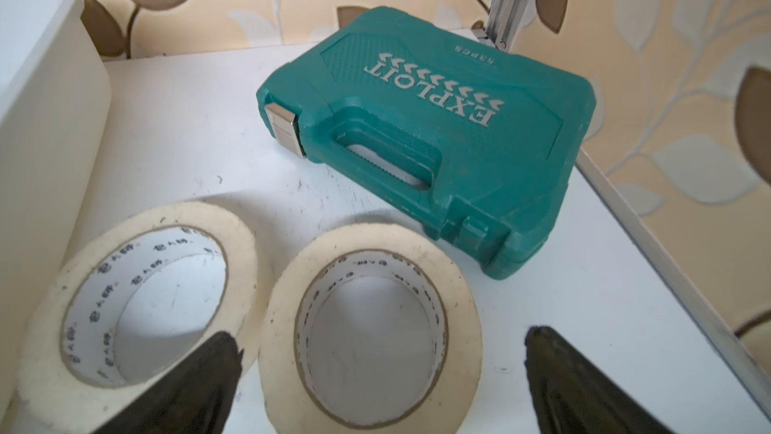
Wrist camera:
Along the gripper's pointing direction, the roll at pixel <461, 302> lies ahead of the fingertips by 5 centimeters.
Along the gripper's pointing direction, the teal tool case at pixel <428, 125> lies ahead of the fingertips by 15 centimeters.
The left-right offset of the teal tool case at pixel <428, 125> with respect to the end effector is 4 centimeters right.
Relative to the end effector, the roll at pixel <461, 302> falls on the right.
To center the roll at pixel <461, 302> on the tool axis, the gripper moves 5 centimeters right and 4 centimeters down.
